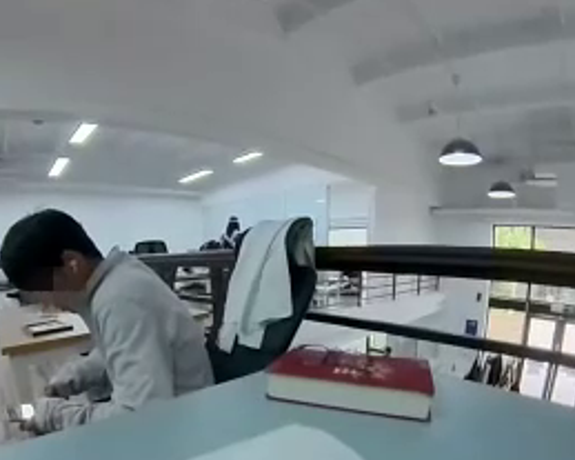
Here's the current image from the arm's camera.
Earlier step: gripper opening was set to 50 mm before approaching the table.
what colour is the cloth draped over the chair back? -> White
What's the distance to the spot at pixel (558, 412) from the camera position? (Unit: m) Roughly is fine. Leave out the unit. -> 0.43
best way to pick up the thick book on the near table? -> Grip it firmly across the covers so it stays shut, and check that nothing resting on top slides off.
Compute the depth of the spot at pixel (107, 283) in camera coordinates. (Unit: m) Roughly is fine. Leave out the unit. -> 0.72
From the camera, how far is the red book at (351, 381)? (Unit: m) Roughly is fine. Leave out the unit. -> 0.49
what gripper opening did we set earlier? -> The gripper opening was set to 50 mm.
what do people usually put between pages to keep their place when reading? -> A bookmark
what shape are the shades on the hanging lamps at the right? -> They're dome-shaped, like upside-down bowls.
